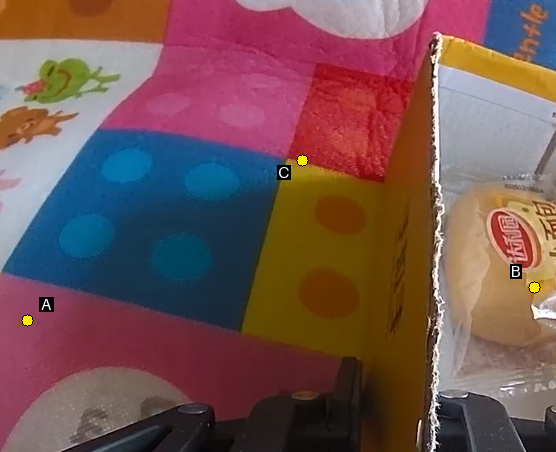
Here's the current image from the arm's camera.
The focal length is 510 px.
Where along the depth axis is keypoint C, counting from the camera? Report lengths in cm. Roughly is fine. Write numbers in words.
twenty-four centimetres
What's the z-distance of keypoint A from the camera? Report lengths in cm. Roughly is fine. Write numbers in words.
seventeen centimetres
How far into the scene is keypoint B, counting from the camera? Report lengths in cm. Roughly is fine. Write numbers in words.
sixteen centimetres
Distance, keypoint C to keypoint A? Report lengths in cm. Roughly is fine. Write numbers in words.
fourteen centimetres
